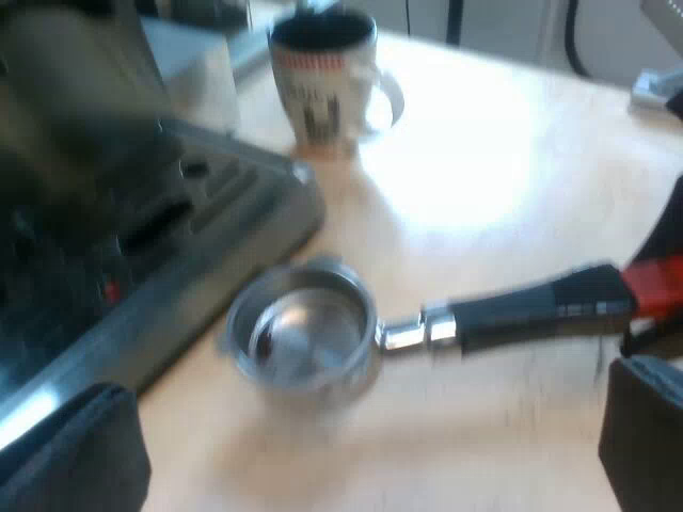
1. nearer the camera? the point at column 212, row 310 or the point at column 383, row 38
The point at column 212, row 310.
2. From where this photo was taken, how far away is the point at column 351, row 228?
46.7 cm.
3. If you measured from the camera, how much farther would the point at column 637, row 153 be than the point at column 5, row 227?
13.1 cm.
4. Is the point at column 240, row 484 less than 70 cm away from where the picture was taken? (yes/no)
Yes.
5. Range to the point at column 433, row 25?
111.4 cm.
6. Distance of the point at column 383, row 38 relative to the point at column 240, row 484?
50.3 cm.
